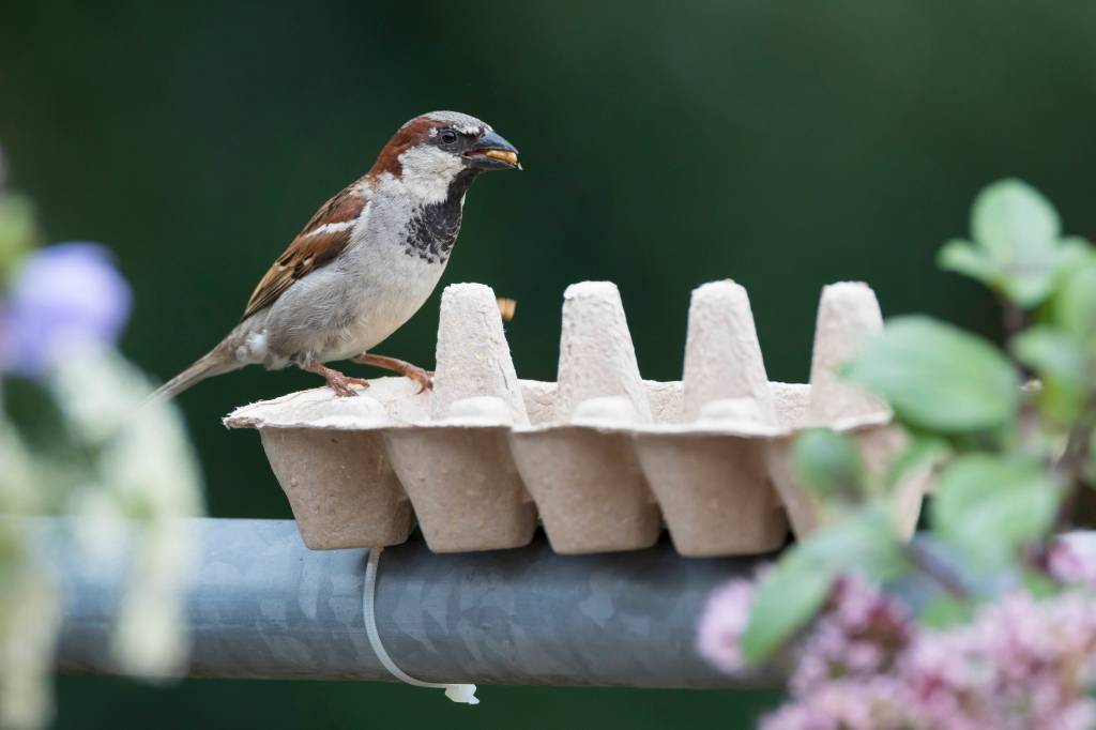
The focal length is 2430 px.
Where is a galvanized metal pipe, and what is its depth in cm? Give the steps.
Location: (424, 612)
Endpoints: (69, 602), (775, 679)
Apparent size = sqrt((775 - 69)**2 + (679 - 602)**2) = 710 px
Actual size ~ 25.9 cm
Distance from the camera = focal length * actual size / apparent size = 2430 * 25.9 / 710 = 88.6 cm
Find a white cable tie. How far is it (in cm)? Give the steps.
Location: (379, 648)
Endpoints: (365, 564), (465, 703)
Apparent size = sqrt((465 - 365)**2 + (703 - 564)**2) = 171 px
Actual size ~ 6.4 cm
Distance from the camera = focal length * actual size / apparent size = 2430 * 6.4 / 171 = 90.9 cm
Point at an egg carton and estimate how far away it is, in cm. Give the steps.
Location: (581, 435)
Endpoints: (225, 423), (887, 412)
Apparent size = sqrt((887 - 225)**2 + (423 - 412)**2) = 662 px
Actual size ~ 23.5 cm
Distance from the camera = focal length * actual size / apparent size = 2430 * 23.5 / 662 = 86.3 cm
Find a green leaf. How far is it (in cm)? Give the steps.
Location: (938, 377)
Endpoints: (863, 353), (1018, 401)
Apparent size = sqrt((1018 - 863)**2 + (401 - 353)**2) = 162 px
Actual size ~ 4.2 cm
Distance from the camera = focal length * actual size / apparent size = 2430 * 4.2 / 162 = 63.0 cm
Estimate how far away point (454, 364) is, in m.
0.94
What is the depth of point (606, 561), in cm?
85.0
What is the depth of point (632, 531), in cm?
83.9
